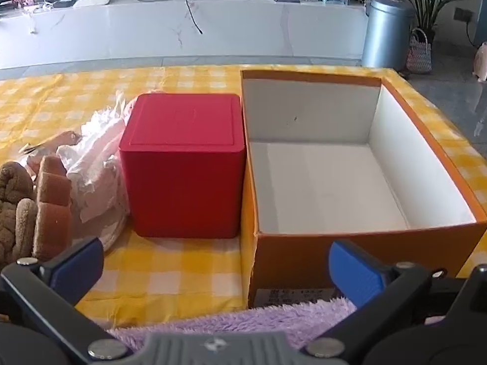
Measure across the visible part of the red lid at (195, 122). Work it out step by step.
Real size ~ 11.5 cm
Endpoints: (128, 121), (242, 123)
Size in pixels = sqrt((242 - 128)**2 + (123 - 121)**2) = 114 px
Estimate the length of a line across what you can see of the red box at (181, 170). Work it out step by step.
Real size ~ 15.5 cm
Endpoints: (181, 237), (183, 94)
Size in pixels = sqrt((183 - 181)**2 + (237 - 94)**2) = 143 px
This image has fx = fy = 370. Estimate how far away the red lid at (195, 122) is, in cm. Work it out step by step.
Distance = focal length * real size / size in pixels = 370 * 11.5 / 114 = 37.3 cm
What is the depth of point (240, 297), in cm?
33.1
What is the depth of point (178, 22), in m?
1.79
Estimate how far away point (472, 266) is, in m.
0.34
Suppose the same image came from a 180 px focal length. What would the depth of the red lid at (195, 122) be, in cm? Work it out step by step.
Distance = focal length * real size / size in pixels = 180 * 11.5 / 114 = 18.2 cm
